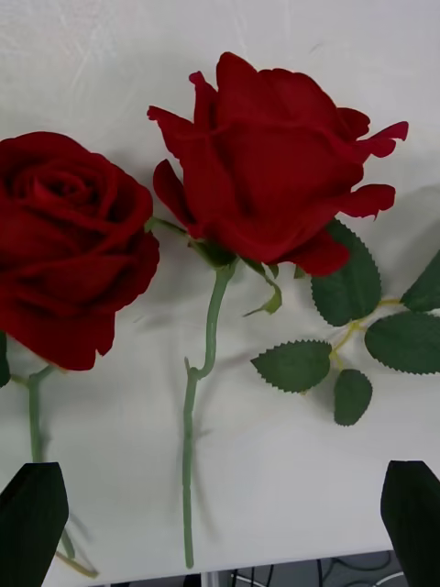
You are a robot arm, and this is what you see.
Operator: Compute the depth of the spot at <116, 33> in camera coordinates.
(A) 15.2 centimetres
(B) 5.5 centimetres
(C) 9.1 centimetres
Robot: A
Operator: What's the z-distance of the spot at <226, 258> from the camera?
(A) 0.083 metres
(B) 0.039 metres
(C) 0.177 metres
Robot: C
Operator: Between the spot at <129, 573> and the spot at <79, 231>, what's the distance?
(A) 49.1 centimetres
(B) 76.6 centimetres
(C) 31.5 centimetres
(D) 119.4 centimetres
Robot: C
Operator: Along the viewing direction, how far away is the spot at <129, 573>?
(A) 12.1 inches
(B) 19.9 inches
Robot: A
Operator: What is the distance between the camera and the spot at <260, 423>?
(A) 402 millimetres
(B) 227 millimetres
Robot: B
